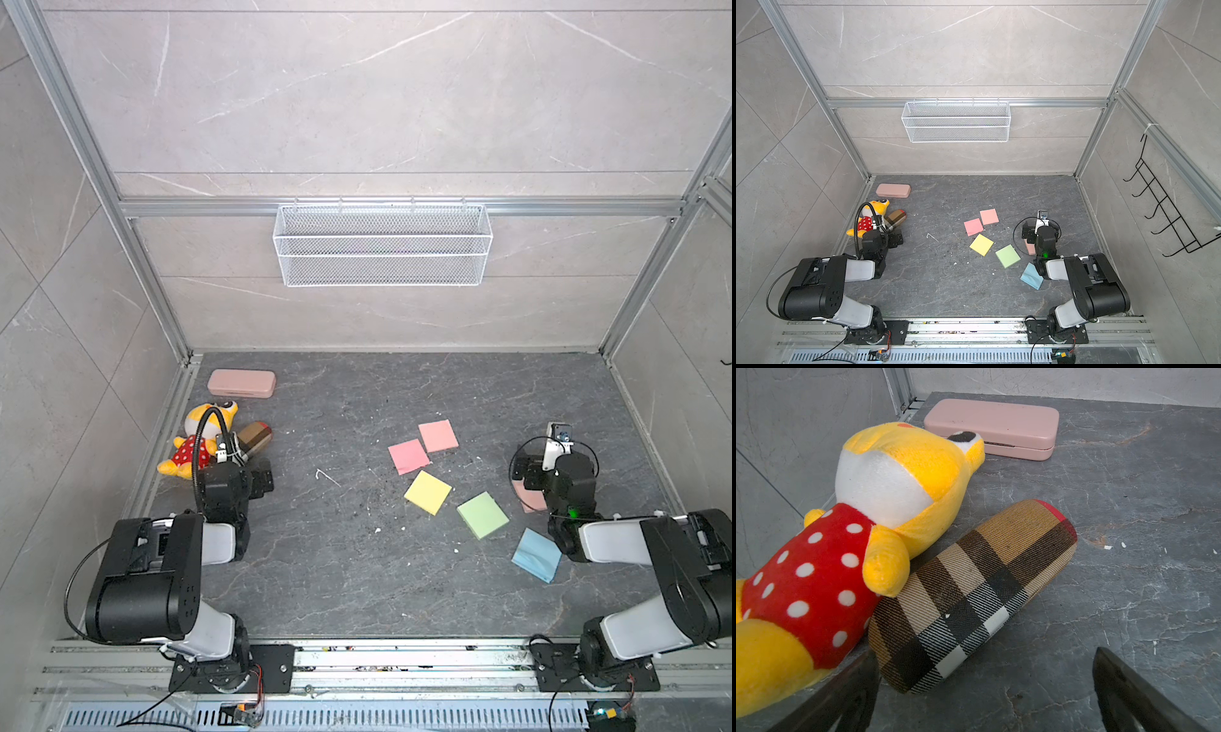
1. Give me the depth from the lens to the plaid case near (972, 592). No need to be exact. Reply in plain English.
Maybe 13 centimetres.
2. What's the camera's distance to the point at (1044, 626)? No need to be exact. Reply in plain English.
15 centimetres or so.
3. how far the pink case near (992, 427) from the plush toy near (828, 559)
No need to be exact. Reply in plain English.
The distance is about 21 centimetres.
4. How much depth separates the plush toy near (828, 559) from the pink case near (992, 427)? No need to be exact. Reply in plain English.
12 centimetres farther.
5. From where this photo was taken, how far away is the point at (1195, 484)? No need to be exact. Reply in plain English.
It's 22 centimetres away.
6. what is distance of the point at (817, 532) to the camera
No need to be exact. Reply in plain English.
I'd say 13 centimetres.
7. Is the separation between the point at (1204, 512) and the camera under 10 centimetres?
No.
